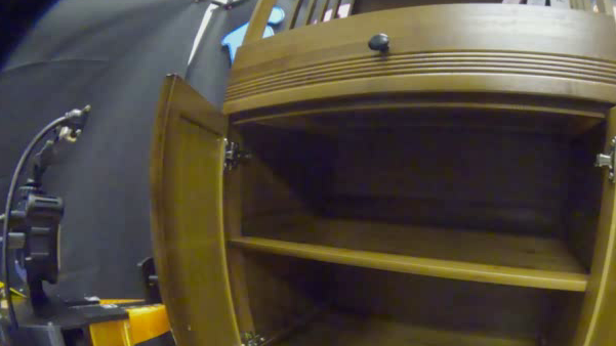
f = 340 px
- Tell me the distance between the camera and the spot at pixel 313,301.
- The distance from the camera to the spot at pixel 313,301 is 712mm.
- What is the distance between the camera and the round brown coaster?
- I can't find the round brown coaster in this picture.
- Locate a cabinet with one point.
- 426,56
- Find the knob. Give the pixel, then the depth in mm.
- 378,42, 360mm
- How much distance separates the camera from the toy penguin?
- No toy penguin in view, so I can't say.
